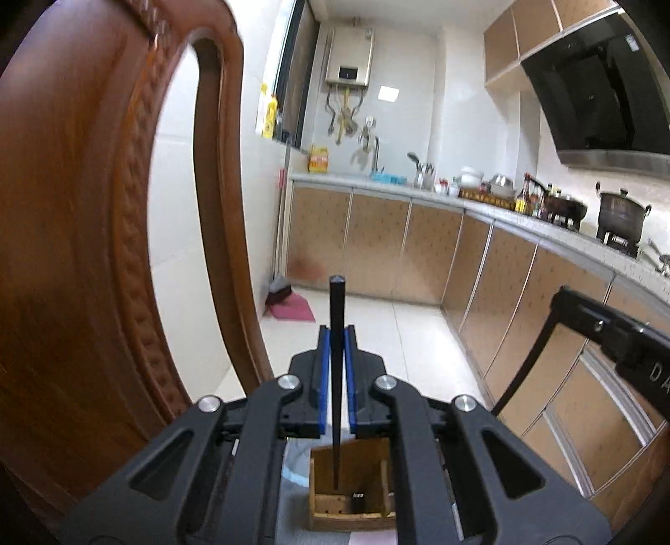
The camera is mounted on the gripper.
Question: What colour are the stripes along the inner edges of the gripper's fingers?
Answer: Blue

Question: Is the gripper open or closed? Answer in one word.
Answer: Closed

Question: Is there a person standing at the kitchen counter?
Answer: No, nobody is standing at the counter.

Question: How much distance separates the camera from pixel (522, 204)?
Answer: Roughly 120.1 cm.

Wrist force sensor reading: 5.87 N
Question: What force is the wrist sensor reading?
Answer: 5.87 N

